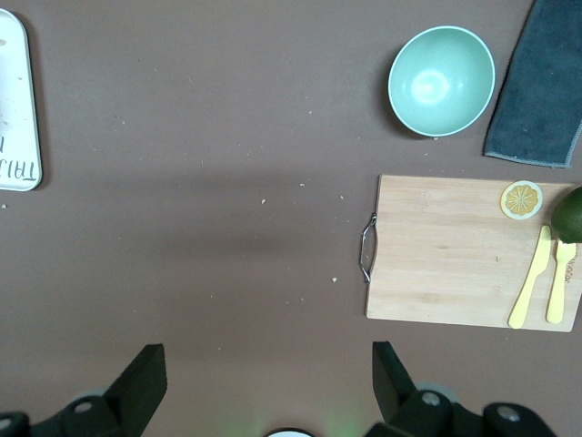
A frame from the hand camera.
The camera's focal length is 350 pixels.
What is the depth value of the surface at x=501, y=365? In cm, please. Just the number.
=> 58.5
is the surface at x=107, y=29 behind the surface at x=402, y=338 depth-wise
=> no
How far are the surface at x=532, y=263 and the cutting board @ x=450, y=250 from each other? In cm, please. Just the number.
=> 12.5
i need the depth for the cutting board @ x=450, y=250
In cm, please. Just the number.
=> 53.6
For this image, determine the depth of the surface at x=532, y=263. In cm, please. Just the number.
=> 53.1
Is the surface at x=78, y=251 at less than 40 cm from the camera?
=> no
Give me the range from the camera to the surface at x=42, y=203. In cm, please. Just the number.
=> 58.1
